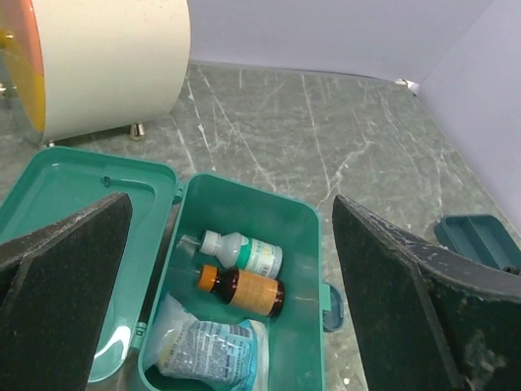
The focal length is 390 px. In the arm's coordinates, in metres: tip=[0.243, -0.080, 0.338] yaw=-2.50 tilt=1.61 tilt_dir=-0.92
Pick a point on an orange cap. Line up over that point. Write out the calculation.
Orange cap: at (208, 275)
Spot straight below the gripper: (135, 387)
Offset right in the picture: about 0.055 m
Offset up in the picture: about 0.111 m
Picture right, in the arm's axes = (cos(yaw), sin(yaw)) = (cos(-2.50), sin(-2.50)) = (-0.801, -0.598)
Picture up, in the arm's axes = (-sin(yaw), cos(yaw)) = (0.598, -0.801)
Move = offset right * picture right + offset up * picture up = 0.055 * (-0.801, -0.598) + 0.111 * (0.598, -0.801) = (0.022, -0.122) m
Goal = tip + move = (0.243, -0.080) + (0.022, -0.122) = (0.265, -0.202) m
Length of the move = sqrt(0.022^2 + (-0.122)^2) = 0.124 m
Lined up to begin with (within 0.02 m)? 0.124 >= 0.02, so no
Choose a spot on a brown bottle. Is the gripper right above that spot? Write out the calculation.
Brown bottle: at (244, 290)
Spot straight below the gripper: (135, 387)
Offset right in the picture: about 0.098 m
Offset up in the picture: about 0.098 m
Picture right, in the arm's axes = (cos(yaw), sin(yaw)) = (cos(-2.50), sin(-2.50)) = (-0.801, -0.598)
Picture up, in the arm's axes = (-sin(yaw), cos(yaw)) = (0.598, -0.801)
Move = offset right * picture right + offset up * picture up = 0.098 * (-0.801, -0.598) + 0.098 * (0.598, -0.801) = (-0.020, -0.137) m
Goal = tip + move = (0.243, -0.080) + (-0.020, -0.137) = (0.223, -0.217) m
Length of the move = sqrt((-0.020)^2 + (-0.137)^2) = 0.138 m
Lined up (within 0.02 m)? 0.138 >= 0.02, so no
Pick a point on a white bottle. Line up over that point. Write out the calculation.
White bottle: at (253, 255)
Spot straight below the gripper: (135, 387)
Offset right in the picture: about 0.108 m
Offset up in the picture: about 0.141 m
Picture right, in the arm's axes = (cos(yaw), sin(yaw)) = (cos(-2.50), sin(-2.50)) = (-0.801, -0.598)
Picture up, in the arm's axes = (-sin(yaw), cos(yaw)) = (0.598, -0.801)
Move = offset right * picture right + offset up * picture up = 0.108 * (-0.801, -0.598) + 0.141 * (0.598, -0.801) = (-0.002, -0.178) m
Goal = tip + move = (0.243, -0.080) + (-0.002, -0.178) = (0.241, -0.258) m
Length of the move = sqrt((-0.002)^2 + (-0.178)^2) = 0.178 m
Lined up to begin with (within 0.02 m)? 0.178 >= 0.02, so no
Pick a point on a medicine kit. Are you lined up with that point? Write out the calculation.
Medicine kit: at (63, 179)
Spot straight below the gripper: (135, 387)
Offset right in the picture: about -0.121 m
Offset up in the picture: about 0.173 m
Picture right, in the arm's axes = (cos(yaw), sin(yaw)) = (cos(-2.50), sin(-2.50)) = (-0.801, -0.598)
Picture up, in the arm's axes = (-sin(yaw), cos(yaw)) = (0.598, -0.801)
Move = offset right * picture right + offset up * picture up = -0.121 * (-0.801, -0.598) + 0.173 * (0.598, -0.801) = (0.200, -0.066) m
Goal = tip + move = (0.243, -0.080) + (0.200, -0.066) = (0.443, -0.146) m
Length of the move = sqrt(0.200^2 + (-0.066)^2) = 0.211 m
Lined up (within 0.02 m)? 0.211 >= 0.02, so no
